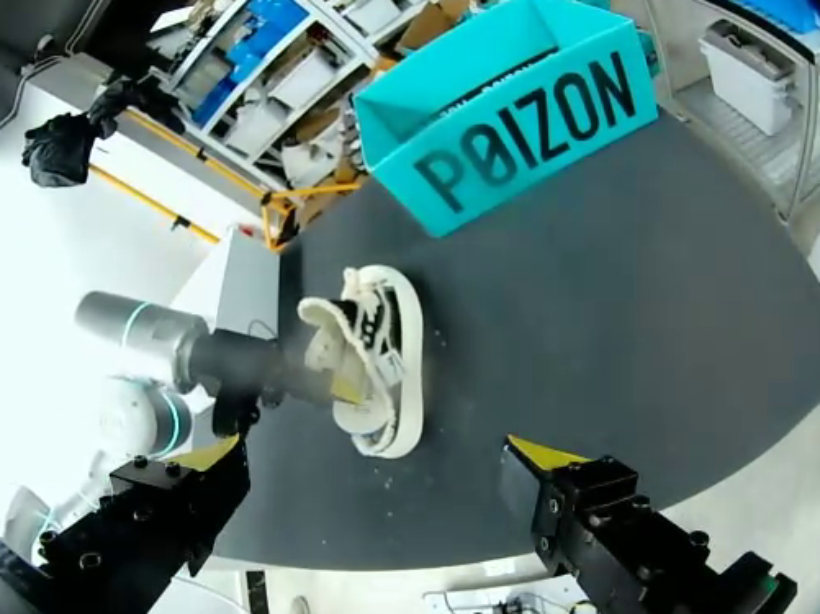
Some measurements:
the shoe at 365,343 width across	13.5 cm
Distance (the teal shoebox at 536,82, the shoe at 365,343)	35.4 cm
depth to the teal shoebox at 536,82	28.2 cm
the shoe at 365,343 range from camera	37.8 cm
